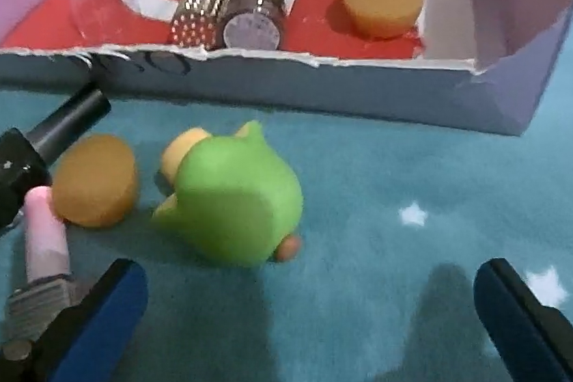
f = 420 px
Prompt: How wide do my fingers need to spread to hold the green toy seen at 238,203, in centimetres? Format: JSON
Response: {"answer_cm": 3.7}

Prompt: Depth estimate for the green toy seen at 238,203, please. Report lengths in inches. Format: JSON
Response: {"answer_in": 4.5}

